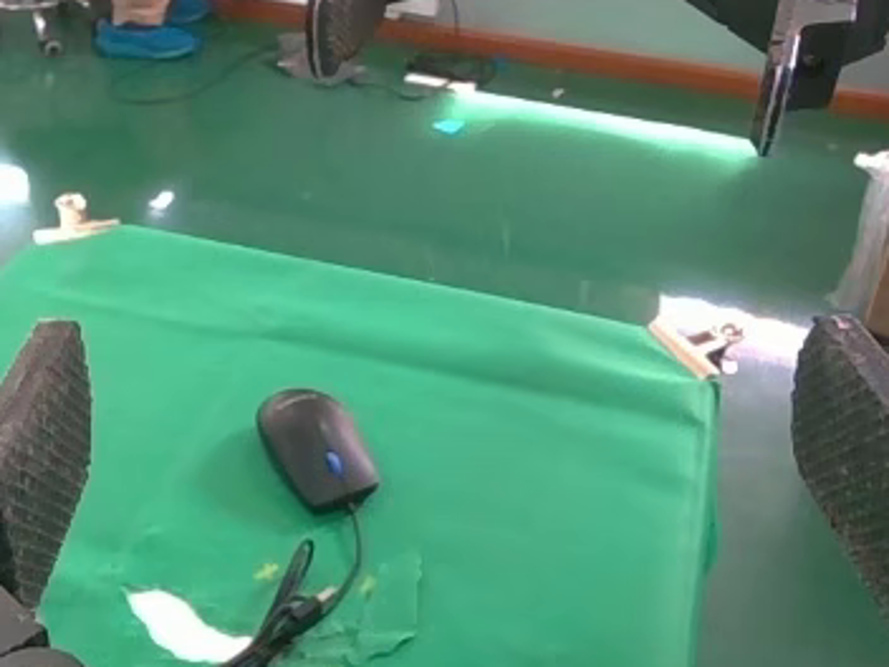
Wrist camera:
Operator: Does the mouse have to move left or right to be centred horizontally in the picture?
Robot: right
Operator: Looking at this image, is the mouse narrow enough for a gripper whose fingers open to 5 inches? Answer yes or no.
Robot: yes
